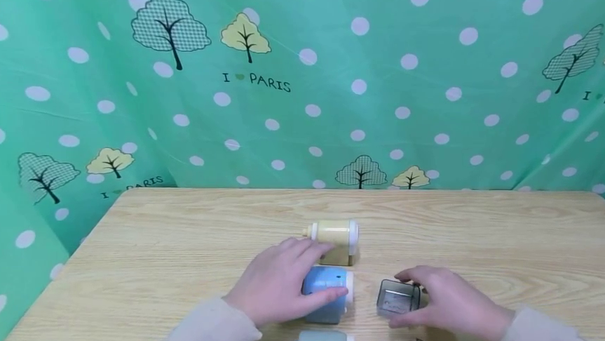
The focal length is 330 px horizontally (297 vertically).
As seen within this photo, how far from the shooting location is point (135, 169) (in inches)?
28.09

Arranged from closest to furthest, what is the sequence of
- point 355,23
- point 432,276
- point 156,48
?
1. point 432,276
2. point 355,23
3. point 156,48

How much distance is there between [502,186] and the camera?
25.34 inches

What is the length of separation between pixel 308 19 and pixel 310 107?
0.496 ft

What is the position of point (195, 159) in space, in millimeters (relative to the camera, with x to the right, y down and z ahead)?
(-204, -25, 662)

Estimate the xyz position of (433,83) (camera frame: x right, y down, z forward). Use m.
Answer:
(0.210, -0.153, 0.494)

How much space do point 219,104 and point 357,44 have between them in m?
0.258

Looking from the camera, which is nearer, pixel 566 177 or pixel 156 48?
pixel 156 48

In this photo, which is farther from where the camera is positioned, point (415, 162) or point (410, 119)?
point (415, 162)

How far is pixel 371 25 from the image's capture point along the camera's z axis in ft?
1.478

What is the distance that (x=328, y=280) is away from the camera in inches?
16.97

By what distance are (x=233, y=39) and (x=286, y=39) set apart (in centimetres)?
8.3

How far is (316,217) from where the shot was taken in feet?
2.070

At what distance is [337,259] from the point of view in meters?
0.526

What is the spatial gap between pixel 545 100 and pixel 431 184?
267 millimetres

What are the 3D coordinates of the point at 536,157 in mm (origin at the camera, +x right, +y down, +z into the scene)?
(459, -27, 591)

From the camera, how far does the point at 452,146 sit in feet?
1.923

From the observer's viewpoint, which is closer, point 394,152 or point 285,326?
point 285,326

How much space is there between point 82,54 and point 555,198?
2.999ft

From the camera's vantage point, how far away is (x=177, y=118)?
0.600 meters

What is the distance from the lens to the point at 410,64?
1.569 feet

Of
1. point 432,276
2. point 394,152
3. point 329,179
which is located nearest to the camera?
point 432,276

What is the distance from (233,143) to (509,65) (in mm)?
490
